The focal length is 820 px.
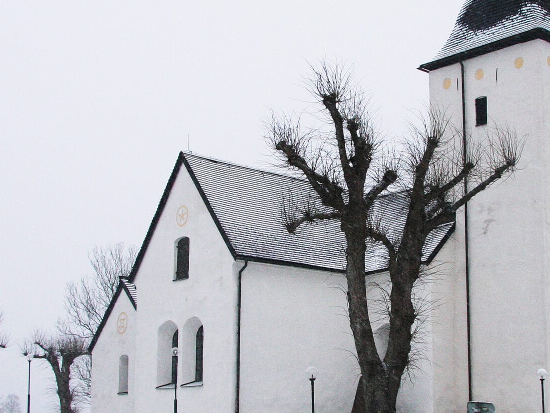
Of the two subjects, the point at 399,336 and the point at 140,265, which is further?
the point at 140,265

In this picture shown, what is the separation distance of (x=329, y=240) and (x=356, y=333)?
1158cm

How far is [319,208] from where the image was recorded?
86.8ft

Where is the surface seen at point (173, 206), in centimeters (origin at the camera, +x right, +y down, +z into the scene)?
(-343, -1, 2825)

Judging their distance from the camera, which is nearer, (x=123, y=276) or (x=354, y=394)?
(x=354, y=394)

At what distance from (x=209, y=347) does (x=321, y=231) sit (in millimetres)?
6120

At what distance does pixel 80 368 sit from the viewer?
52.6 m

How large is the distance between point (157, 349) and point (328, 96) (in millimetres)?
13179

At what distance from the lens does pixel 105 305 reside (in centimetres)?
5390

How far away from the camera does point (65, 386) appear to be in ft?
140

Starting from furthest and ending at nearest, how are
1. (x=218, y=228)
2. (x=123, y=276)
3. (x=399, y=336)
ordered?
(x=123, y=276) → (x=218, y=228) → (x=399, y=336)

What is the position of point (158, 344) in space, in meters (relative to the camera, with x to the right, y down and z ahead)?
(-3.91, 4.65, 28.04)

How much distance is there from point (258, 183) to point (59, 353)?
2038cm

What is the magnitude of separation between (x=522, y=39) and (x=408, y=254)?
11447 mm

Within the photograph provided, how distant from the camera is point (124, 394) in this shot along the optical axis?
3101 centimetres

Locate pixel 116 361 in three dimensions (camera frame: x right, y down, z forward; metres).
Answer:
(-6.00, 5.91, 31.75)

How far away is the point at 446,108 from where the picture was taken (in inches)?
1106

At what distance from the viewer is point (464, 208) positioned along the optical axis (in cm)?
2707

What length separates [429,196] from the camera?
1808cm

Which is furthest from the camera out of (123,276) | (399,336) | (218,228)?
(123,276)

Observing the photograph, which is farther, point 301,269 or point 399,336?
point 301,269

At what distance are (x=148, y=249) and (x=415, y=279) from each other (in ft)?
44.3

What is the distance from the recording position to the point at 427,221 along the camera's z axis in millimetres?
18445
